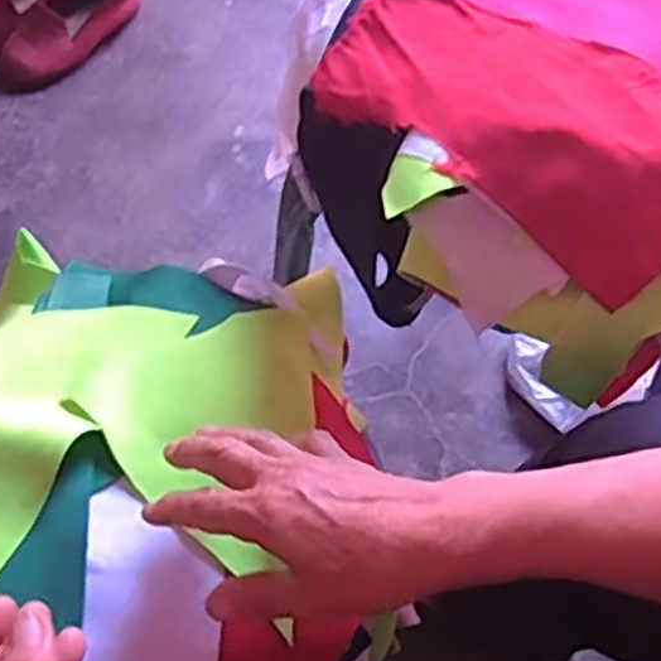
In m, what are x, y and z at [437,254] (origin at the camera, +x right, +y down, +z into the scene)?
(0.056, -0.040, 0.469)

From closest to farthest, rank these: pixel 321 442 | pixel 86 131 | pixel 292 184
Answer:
pixel 321 442 → pixel 292 184 → pixel 86 131

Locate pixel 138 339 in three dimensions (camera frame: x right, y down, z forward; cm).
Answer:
(-11.6, 0.6, 53.4)

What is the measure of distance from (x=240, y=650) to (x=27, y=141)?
0.762 metres

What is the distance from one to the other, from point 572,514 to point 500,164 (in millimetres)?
192

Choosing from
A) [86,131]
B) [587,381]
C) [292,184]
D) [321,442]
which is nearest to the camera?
[321,442]

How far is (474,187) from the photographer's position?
46.4 centimetres

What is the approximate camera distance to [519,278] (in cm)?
47.8

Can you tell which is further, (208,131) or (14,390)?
(208,131)

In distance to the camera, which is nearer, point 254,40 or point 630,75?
point 630,75

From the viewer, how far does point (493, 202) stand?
0.466 m

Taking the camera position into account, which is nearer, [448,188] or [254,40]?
[448,188]

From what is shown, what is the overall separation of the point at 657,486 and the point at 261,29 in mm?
899

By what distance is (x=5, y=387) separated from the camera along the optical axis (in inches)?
20.27

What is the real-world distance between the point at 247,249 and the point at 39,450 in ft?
1.650

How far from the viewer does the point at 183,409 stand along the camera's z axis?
518 millimetres

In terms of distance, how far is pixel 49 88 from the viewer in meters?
1.093

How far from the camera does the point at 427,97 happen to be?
47.8 centimetres

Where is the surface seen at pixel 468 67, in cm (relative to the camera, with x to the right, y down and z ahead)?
(7.6, -14.6, 49.4)

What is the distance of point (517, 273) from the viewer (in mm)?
478

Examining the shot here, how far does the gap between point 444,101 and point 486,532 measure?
23.4cm

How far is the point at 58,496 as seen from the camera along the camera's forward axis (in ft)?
1.547
